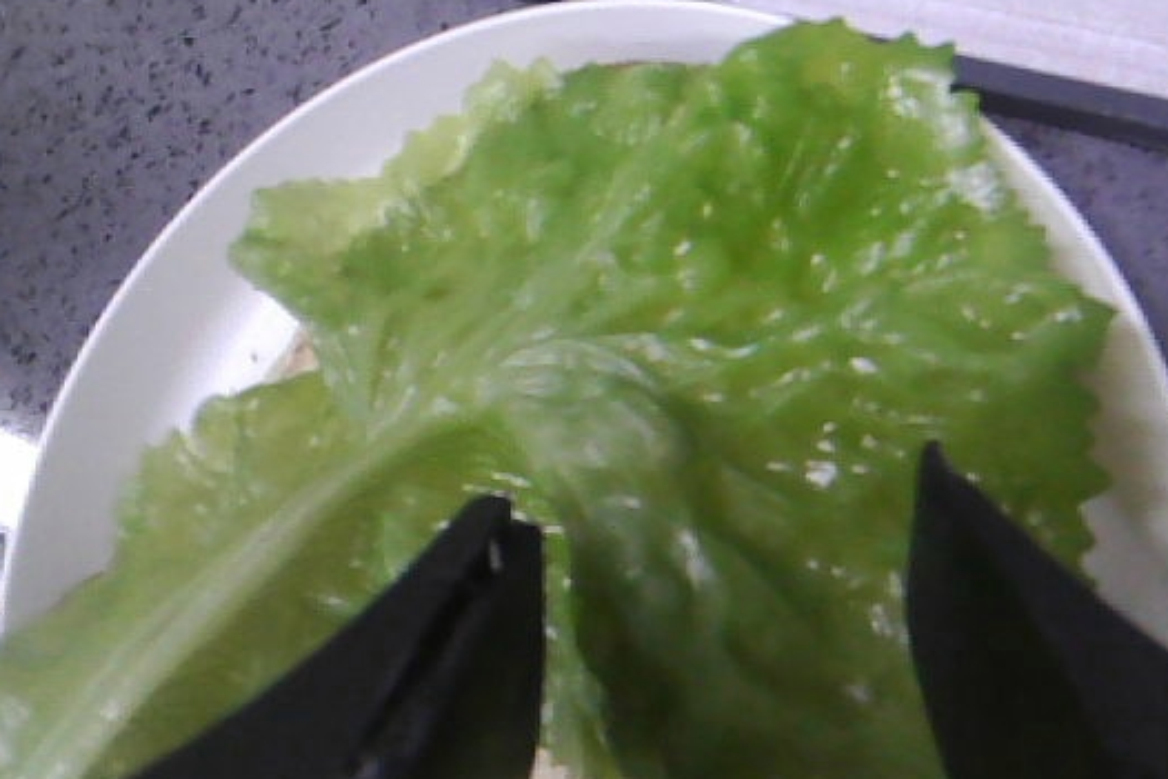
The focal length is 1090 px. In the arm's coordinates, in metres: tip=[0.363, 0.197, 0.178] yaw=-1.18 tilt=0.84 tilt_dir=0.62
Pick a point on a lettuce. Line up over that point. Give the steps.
Lettuce: pixel (705, 254)
Going straight down, the gripper lands at: (753, 590)
Error right in the image ≈ -0.006 m
Error up in the image ≈ 0.047 m
Image right, in the arm's axes = (cos(yaw), sin(yaw)) = (cos(-1.18), sin(-1.18)) = (0.381, -0.925)
Image up, in the arm's axes = (-sin(yaw), cos(yaw)) = (0.925, 0.381)
Move = error right × image right + error up × image up = -0.006 × (0.381, -0.925) + 0.047 × (0.925, 0.381) = (0.041, 0.023) m
New position = tip + move = (0.363, 0.197) + (0.041, 0.023) = (0.404, 0.220) m
Distance to move = √(0.041² + 0.023²) = 0.047 m
Already lined up (within 0.02 m)? 0.047 ≥ 0.02, so no
